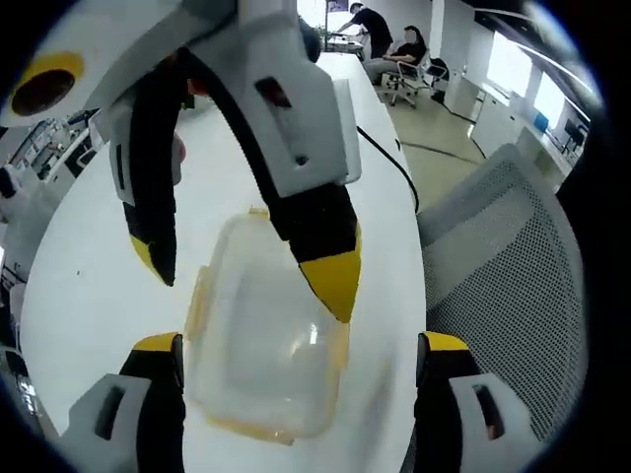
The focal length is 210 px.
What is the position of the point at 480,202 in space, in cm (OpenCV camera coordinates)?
(20.0, -4.3, 18.1)

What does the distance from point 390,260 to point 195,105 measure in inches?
26.03

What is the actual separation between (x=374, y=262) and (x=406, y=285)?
4.7cm

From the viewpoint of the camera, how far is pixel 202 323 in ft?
0.638

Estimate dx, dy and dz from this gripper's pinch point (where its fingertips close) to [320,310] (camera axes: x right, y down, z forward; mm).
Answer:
(14, 23, 79)

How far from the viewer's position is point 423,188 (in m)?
1.367

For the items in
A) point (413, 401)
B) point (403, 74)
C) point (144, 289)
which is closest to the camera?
point (413, 401)

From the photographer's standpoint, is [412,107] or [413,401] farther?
[412,107]

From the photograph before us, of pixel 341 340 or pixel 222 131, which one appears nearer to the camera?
pixel 341 340

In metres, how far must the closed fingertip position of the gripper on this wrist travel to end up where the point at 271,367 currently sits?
0.096

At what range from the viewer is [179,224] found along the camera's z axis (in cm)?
26.7

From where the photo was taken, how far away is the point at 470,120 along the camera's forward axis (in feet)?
7.197

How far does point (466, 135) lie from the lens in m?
1.906

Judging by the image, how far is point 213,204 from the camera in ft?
0.931

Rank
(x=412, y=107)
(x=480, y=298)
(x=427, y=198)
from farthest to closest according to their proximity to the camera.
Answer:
(x=412, y=107) → (x=427, y=198) → (x=480, y=298)

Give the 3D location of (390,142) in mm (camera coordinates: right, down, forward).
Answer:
(161, -191, 361)

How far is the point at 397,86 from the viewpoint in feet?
6.925

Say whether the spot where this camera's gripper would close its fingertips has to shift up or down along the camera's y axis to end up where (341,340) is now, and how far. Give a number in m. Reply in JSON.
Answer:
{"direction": "down", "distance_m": 0.049}

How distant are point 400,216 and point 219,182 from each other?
0.281 metres

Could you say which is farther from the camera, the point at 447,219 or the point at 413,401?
the point at 447,219

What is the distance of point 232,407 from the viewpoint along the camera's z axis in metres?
0.147

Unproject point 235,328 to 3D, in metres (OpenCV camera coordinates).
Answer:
(-0.078, 0.093, 0.193)

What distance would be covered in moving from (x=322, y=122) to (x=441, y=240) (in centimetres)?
26.4

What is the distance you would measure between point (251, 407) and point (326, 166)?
0.217 meters

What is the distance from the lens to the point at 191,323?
0.194 metres

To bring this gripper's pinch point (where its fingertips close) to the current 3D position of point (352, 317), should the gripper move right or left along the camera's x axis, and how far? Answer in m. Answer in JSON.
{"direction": "right", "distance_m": 0.046}

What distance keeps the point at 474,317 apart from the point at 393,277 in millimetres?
114
